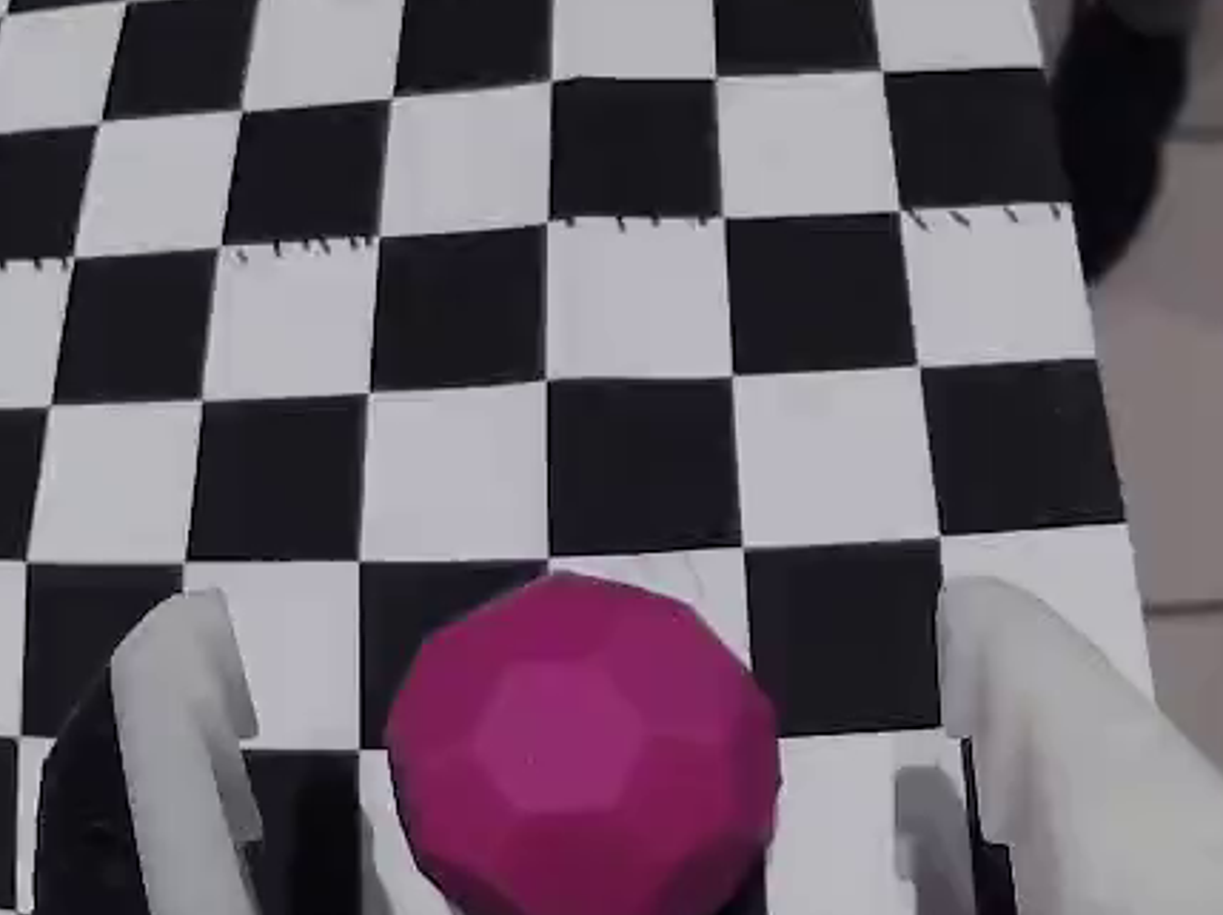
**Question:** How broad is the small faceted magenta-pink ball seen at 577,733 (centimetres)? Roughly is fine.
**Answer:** About 3 centimetres.

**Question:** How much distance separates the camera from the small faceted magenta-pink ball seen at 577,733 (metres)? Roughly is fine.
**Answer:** About 0.12 metres.

